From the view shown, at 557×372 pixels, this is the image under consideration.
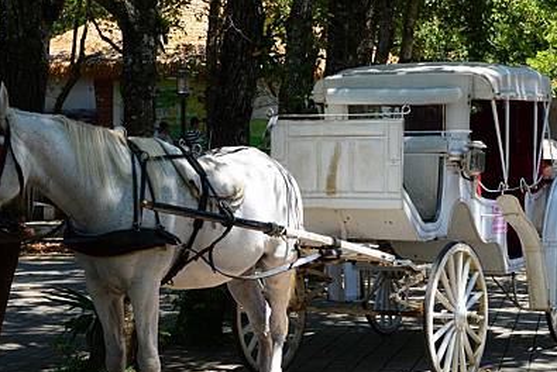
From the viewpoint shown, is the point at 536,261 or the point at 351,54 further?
the point at 351,54

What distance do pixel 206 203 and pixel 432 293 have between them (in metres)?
2.16

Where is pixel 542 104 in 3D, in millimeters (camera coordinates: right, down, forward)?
(2589, -797, 12291)

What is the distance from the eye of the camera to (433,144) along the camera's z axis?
10465mm

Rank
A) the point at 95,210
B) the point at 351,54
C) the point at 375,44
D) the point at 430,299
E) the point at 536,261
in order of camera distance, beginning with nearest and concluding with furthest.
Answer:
the point at 95,210, the point at 430,299, the point at 536,261, the point at 351,54, the point at 375,44

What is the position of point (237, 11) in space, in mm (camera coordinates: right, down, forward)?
(-371, -1584, 11487)

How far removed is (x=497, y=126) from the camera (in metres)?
11.0

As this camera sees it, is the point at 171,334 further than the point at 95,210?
Yes

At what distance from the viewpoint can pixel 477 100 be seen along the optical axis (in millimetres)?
11236

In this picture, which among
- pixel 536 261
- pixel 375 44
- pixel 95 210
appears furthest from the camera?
pixel 375 44

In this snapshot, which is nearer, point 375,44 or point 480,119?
point 480,119

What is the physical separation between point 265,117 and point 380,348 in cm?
2501

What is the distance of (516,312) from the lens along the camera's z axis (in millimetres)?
14858

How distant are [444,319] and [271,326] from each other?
1.51 m

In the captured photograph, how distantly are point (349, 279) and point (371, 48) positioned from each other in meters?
10.7

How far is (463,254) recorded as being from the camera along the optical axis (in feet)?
33.2

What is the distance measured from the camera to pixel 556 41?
46.9m

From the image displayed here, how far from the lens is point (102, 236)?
744 cm

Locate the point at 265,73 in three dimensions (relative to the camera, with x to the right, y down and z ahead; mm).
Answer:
(-136, -1203, 13542)

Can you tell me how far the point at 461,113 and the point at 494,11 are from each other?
16623 mm

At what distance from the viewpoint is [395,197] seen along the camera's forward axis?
31.4 feet

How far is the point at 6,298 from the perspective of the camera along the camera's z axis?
26.2ft

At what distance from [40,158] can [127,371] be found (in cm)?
325
